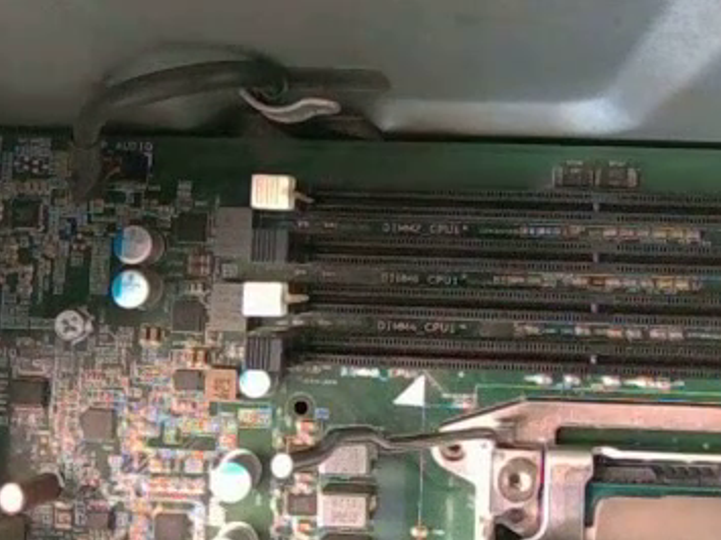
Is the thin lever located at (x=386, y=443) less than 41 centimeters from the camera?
yep

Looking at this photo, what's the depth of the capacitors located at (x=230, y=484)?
~17 centimeters

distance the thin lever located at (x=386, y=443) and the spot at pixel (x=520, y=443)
~3 centimeters

